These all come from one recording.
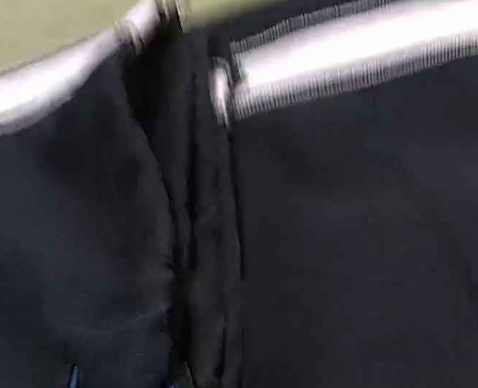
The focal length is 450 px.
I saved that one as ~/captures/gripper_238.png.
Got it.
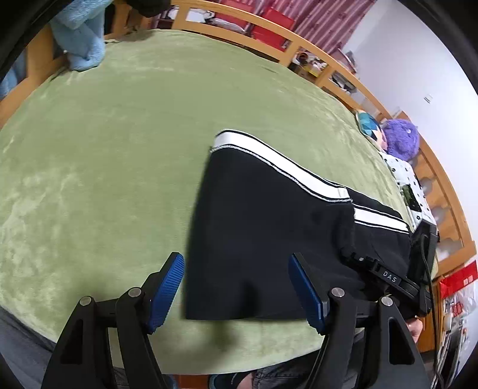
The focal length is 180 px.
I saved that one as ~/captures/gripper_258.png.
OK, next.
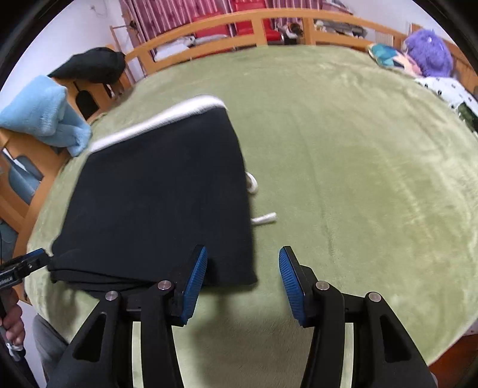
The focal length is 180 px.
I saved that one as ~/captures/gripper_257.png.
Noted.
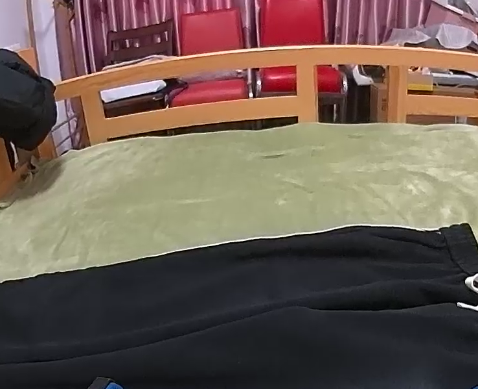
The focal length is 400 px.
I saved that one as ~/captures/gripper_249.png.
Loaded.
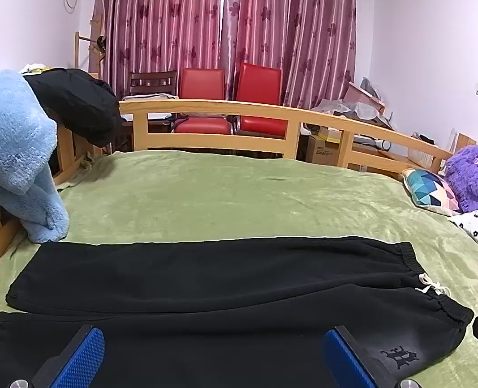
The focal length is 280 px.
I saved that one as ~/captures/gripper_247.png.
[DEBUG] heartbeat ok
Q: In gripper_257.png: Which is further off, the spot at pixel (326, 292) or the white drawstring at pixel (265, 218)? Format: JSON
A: {"result": "white drawstring at pixel (265, 218)"}
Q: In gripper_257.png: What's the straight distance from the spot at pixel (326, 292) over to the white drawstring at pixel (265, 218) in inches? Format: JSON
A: {"result_in": 5.0}
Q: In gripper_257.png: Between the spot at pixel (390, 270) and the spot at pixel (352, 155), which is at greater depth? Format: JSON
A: {"result": "spot at pixel (352, 155)"}
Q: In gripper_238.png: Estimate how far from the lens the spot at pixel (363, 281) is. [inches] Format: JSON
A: {"result_in": 5.8}
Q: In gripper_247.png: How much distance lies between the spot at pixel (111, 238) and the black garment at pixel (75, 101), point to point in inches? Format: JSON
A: {"result_in": 17.1}
